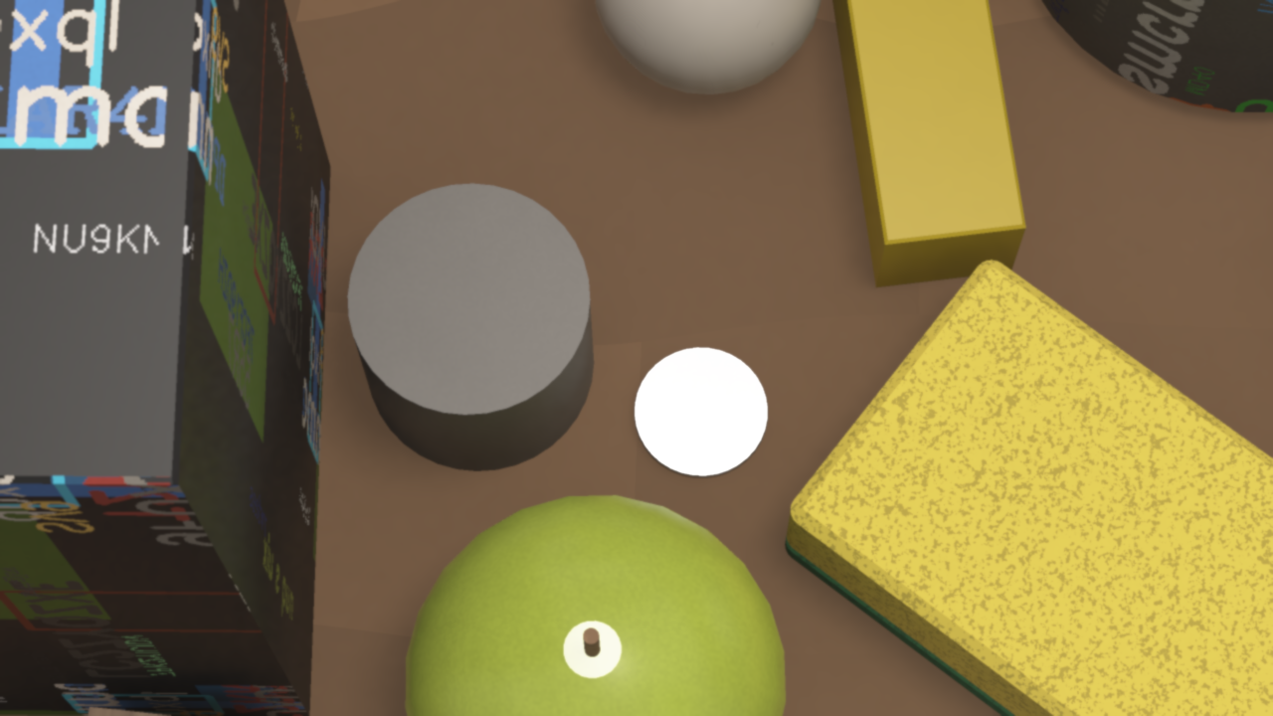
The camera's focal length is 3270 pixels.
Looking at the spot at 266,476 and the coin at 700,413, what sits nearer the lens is the spot at 266,476.
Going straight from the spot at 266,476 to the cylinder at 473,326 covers 2.3 inches.
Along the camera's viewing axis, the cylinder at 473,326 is 20.8 inches out.
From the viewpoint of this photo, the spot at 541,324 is 20.8 inches away.
